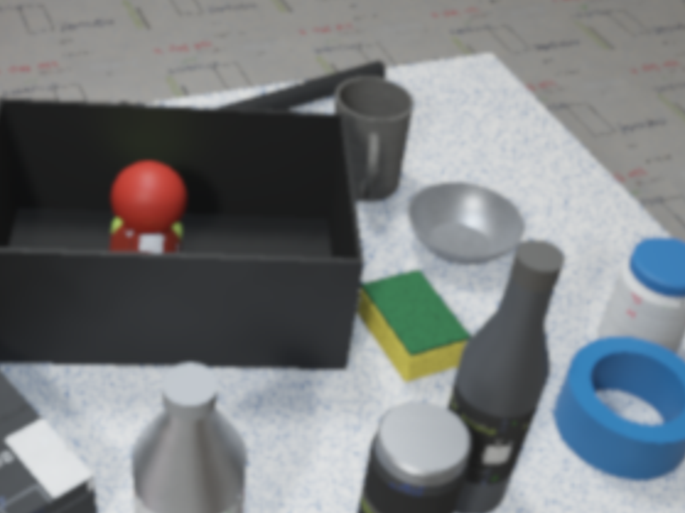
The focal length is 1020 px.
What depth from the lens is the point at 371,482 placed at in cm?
64.2

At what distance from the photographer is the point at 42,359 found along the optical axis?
31.75 inches

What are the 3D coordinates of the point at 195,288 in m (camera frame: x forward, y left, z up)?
(0.768, 0.112, -0.024)

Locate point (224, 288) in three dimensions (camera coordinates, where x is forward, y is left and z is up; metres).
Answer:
(0.770, 0.090, -0.025)

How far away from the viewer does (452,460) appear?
0.620 m

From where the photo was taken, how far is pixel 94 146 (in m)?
0.911

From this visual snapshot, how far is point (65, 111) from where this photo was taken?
2.905 ft

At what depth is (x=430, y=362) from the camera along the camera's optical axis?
83.2cm

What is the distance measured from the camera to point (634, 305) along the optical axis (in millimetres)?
835

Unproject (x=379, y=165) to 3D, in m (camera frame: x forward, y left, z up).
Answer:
(0.989, -0.035, 0.087)

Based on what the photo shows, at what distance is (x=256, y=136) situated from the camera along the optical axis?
0.917 meters

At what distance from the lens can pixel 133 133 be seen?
90.6 centimetres
